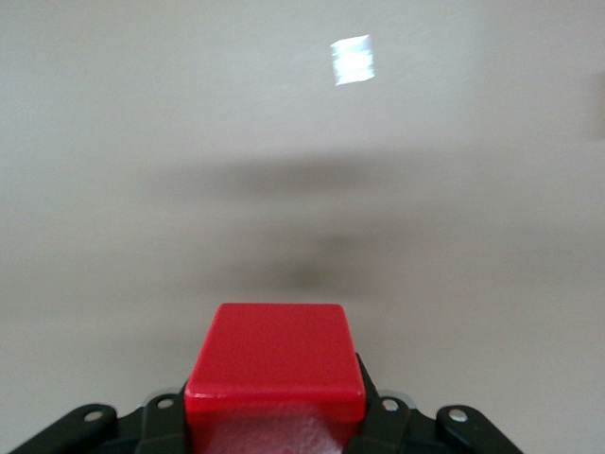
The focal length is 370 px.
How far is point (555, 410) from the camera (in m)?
0.361
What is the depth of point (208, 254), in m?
0.321
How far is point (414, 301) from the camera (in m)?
0.330
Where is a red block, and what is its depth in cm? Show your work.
Pixel: (276, 383)
Opposite edges: (189, 378), (361, 378)
Apparent size = 361 − 189 = 172 px
Real size ≈ 5.0 cm
Depth = focal length × real size / apparent size = 370 × 5.0 / 172 = 10.8 cm
